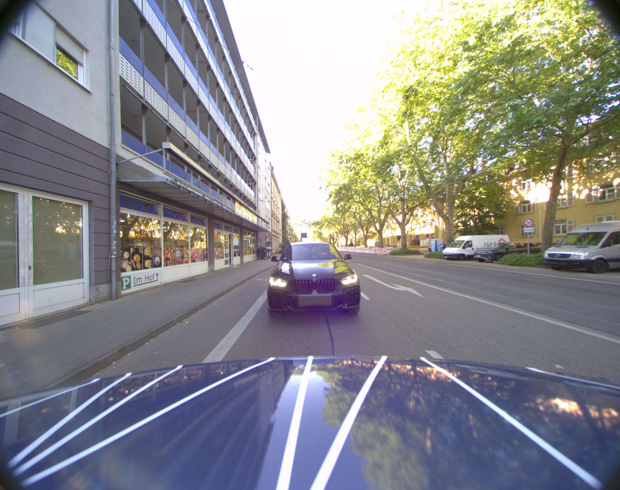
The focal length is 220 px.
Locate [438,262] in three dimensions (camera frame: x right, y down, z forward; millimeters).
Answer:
(11570, 1344, 19751)

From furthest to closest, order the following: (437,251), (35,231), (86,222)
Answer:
(437,251), (86,222), (35,231)

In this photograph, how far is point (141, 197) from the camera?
6.79m

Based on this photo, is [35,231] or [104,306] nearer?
[35,231]

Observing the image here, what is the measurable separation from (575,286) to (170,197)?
1458cm

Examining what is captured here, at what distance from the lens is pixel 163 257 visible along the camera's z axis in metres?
8.00

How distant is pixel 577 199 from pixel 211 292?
112ft

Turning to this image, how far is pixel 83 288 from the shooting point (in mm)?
5057

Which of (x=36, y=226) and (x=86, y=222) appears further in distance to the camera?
(x=86, y=222)

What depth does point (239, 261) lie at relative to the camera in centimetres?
1789

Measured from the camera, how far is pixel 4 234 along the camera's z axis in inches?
148

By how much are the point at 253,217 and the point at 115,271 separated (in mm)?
11626

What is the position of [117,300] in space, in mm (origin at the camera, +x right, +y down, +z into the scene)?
(-5248, 1432, 5889)

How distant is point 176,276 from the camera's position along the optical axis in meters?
8.84

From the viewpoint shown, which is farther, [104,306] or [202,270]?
[202,270]

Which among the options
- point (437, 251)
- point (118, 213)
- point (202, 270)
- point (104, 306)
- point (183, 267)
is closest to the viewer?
point (104, 306)

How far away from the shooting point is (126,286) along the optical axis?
20.7 ft

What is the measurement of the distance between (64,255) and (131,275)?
1.83 metres

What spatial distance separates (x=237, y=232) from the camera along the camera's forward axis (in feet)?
59.3

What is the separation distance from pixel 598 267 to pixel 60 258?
2035 cm

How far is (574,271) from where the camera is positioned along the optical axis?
496 inches

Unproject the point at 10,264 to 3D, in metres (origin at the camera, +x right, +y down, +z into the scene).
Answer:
(-5.27, 0.29, 3.81)

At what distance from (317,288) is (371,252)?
38.2m
